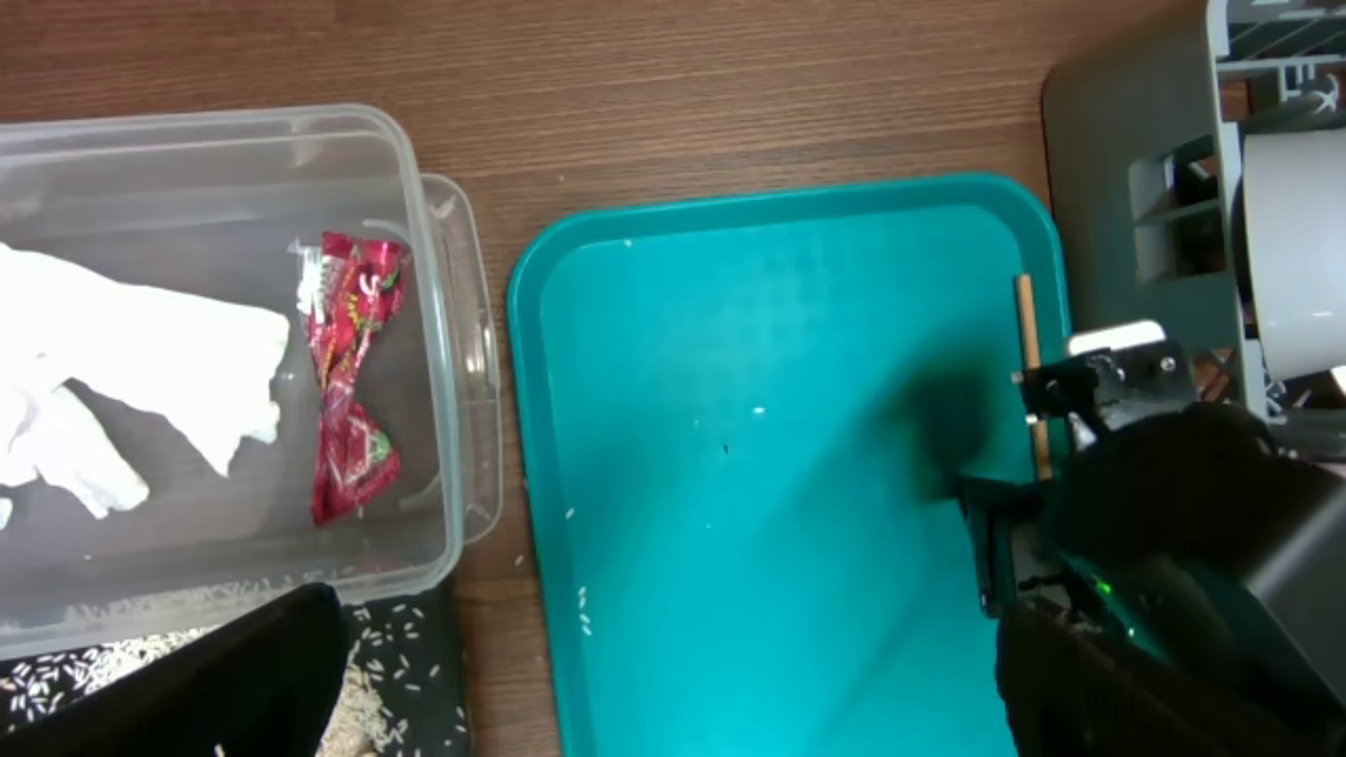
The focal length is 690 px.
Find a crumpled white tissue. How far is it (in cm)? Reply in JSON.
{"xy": [127, 390], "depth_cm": 30.7}
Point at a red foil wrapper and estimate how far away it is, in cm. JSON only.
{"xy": [354, 451], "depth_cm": 32.3}
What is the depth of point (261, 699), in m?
0.077
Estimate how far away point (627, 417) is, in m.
0.362
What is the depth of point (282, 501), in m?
0.334
